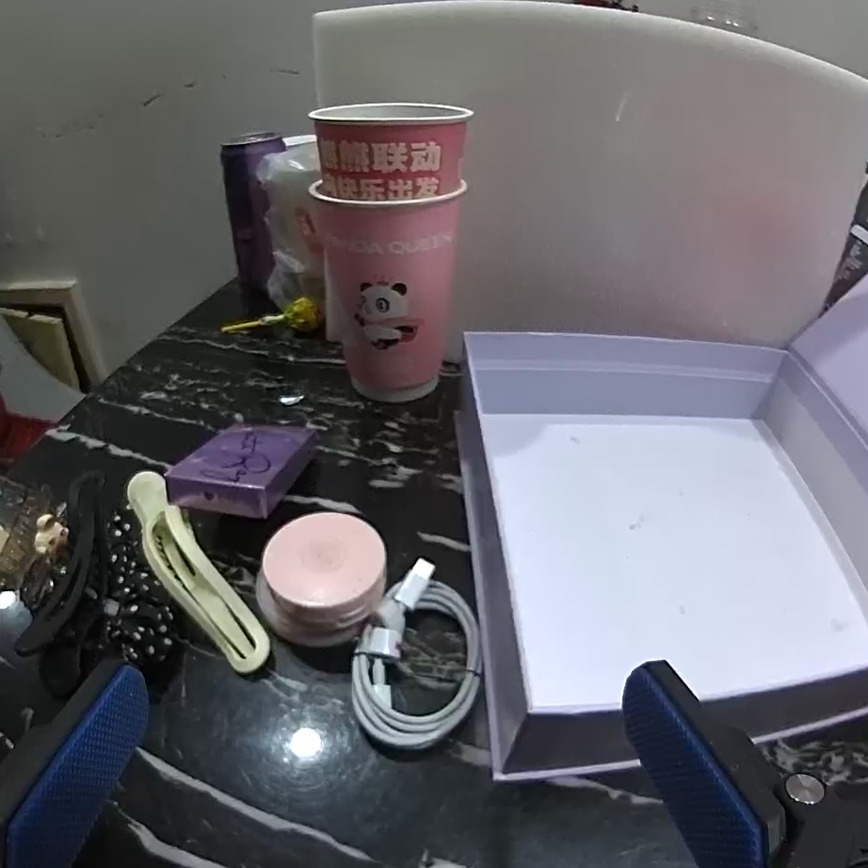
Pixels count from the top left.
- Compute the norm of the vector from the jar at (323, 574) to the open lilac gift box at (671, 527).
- That's roughly 180 millimeters.
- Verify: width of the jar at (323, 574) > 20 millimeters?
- yep
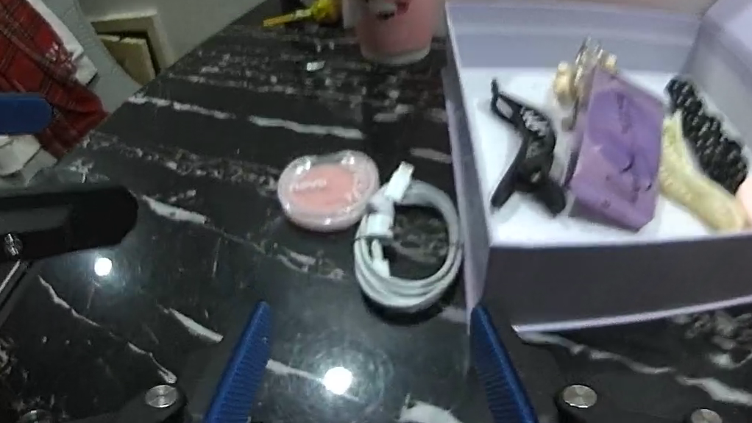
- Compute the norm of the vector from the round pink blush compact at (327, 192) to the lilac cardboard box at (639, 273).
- That's roughly 158 millimeters.
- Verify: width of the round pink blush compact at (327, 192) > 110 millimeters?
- nope
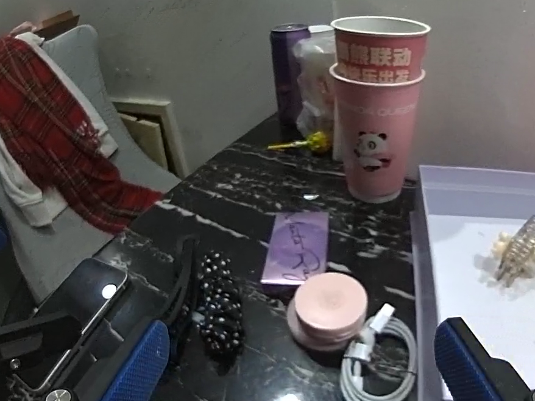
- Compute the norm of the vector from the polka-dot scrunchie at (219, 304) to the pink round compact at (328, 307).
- That's roughly 83 millimeters.
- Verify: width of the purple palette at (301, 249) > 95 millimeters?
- nope
